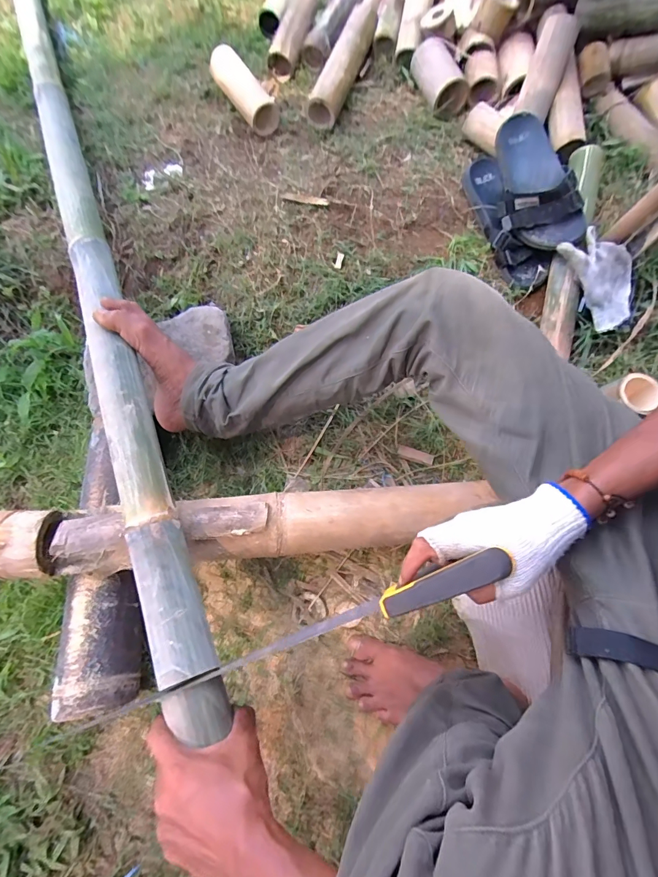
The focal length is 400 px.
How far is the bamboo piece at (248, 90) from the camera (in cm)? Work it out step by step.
Edges: (213, 50), (275, 129)
True span ≈ 22.8 cm
Span in the image = √((275 - 213)² + (129 - 50)²) = 100 px
Depth = focal length · true span / span in the image = 400 · 22.8 / 100 = 91.2 cm
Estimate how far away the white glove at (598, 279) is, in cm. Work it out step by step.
Edges: (586, 229), (627, 320)
True span ≈ 17.9 cm
Span in the image = √((627 - 586)² + (320 - 229)²) = 100 px
Depth = focal length · true span / span in the image = 400 · 17.9 / 100 = 71.6 cm
